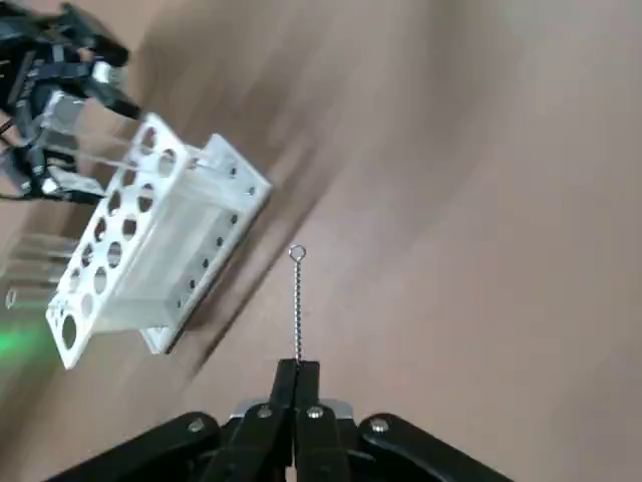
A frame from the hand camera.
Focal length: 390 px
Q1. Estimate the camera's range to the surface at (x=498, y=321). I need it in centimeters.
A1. Approximately 24 centimeters

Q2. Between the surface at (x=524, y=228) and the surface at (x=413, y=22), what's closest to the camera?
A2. The surface at (x=524, y=228)

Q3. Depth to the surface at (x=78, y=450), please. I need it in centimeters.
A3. Approximately 48 centimeters

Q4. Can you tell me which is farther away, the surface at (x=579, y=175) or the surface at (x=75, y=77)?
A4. The surface at (x=75, y=77)

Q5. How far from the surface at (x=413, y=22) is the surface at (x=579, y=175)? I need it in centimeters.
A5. Approximately 17 centimeters

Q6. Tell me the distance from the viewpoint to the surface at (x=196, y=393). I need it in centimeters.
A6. Approximately 38 centimeters

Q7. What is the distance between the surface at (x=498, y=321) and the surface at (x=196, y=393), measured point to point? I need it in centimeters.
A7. Approximately 29 centimeters

